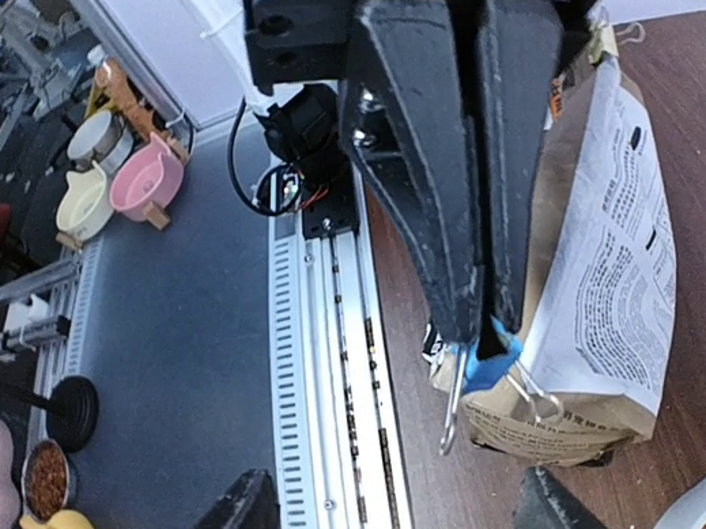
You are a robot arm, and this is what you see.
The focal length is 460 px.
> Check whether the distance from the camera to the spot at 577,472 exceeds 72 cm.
no
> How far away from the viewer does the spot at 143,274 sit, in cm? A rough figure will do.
Its depth is about 63 cm.
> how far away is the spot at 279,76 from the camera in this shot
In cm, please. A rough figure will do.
12 cm, roughly.
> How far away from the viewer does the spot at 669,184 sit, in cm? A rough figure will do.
Roughly 42 cm from the viewpoint.
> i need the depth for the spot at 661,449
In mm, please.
316 mm, roughly.
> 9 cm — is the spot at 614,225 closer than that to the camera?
no
